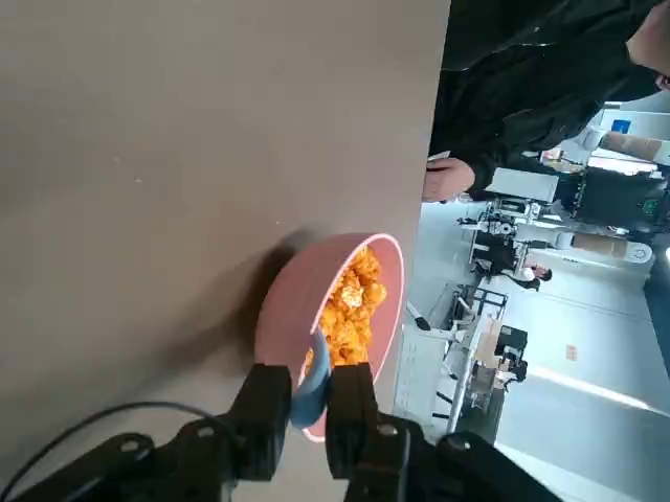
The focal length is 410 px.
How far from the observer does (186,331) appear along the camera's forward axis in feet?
0.657

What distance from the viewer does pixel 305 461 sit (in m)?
0.384

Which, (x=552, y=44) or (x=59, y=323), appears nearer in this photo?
(x=59, y=323)

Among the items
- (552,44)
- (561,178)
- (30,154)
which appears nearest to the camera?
(30,154)

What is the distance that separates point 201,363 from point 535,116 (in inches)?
36.42

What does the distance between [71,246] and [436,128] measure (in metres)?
0.893

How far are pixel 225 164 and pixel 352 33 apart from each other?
0.144 meters

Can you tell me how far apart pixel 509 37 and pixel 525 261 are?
266.64 inches

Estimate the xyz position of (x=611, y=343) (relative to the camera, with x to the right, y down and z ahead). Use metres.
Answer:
(4.336, 1.400, 6.359)

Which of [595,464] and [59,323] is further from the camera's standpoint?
[595,464]

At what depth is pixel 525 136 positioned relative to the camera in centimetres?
94.5

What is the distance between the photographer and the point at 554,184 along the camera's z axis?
5.992 ft

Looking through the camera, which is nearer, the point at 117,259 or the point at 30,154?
the point at 30,154

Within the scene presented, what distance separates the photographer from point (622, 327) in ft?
21.779

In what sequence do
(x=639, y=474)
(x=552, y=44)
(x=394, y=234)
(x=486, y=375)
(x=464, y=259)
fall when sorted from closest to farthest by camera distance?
(x=394, y=234)
(x=552, y=44)
(x=486, y=375)
(x=639, y=474)
(x=464, y=259)

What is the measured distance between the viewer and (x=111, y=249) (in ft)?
0.503

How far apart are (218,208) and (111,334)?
0.242 feet

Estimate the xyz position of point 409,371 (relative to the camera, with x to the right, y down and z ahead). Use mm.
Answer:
(438, 714, 2478)

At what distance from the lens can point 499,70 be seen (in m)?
0.804

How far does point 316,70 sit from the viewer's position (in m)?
0.245

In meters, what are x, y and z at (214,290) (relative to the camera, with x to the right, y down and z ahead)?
(-0.065, 0.018, 0.210)

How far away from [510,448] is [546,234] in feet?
13.318

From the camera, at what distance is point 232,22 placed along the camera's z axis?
178 millimetres
